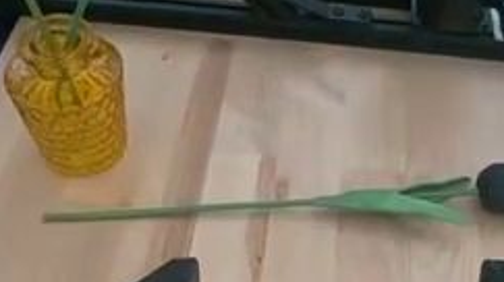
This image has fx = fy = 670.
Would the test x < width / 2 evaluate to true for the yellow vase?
yes
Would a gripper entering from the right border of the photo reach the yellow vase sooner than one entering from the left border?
no
